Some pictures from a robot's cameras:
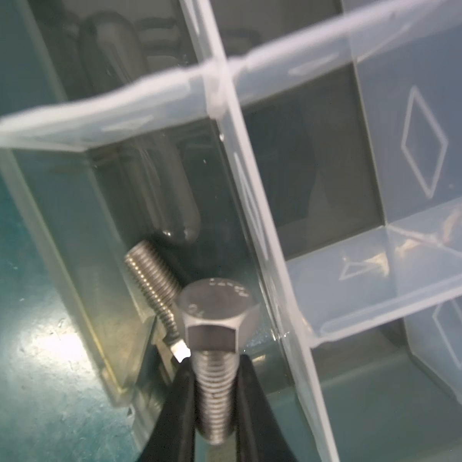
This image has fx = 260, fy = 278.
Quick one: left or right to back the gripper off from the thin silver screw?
Right.
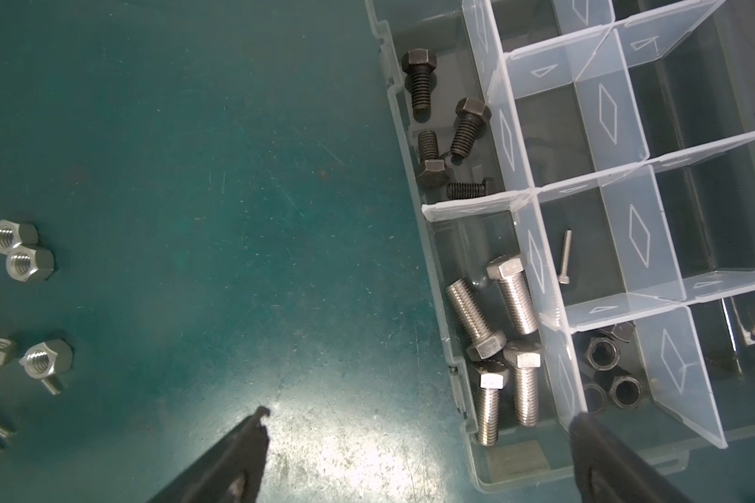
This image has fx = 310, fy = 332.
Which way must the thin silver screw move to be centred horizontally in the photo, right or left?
Left.
